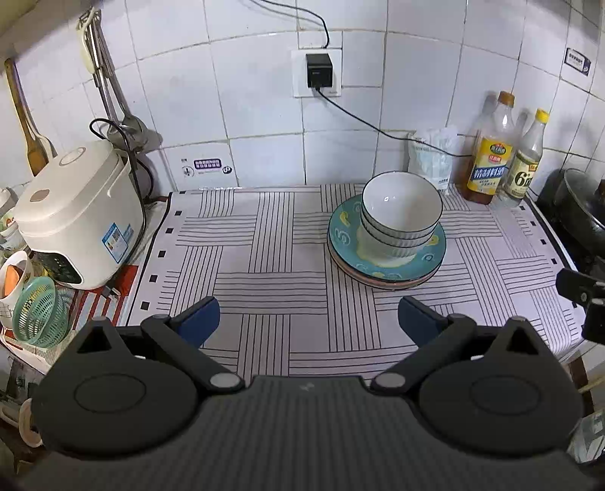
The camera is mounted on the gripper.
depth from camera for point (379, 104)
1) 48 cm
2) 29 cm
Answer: 1)
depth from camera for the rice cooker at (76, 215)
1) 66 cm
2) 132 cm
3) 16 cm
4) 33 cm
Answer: 4)
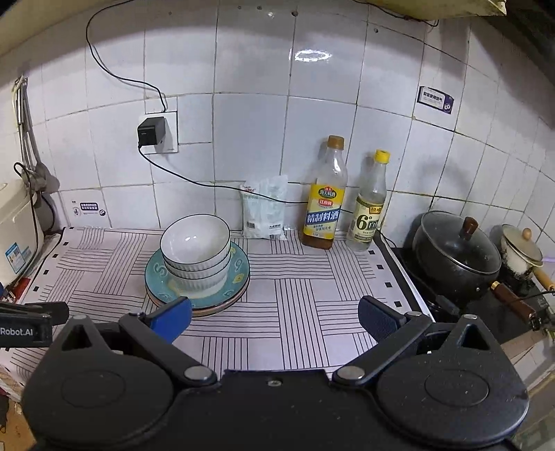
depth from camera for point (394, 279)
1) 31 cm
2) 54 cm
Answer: 2)
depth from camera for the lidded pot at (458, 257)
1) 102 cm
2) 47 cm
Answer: 2)
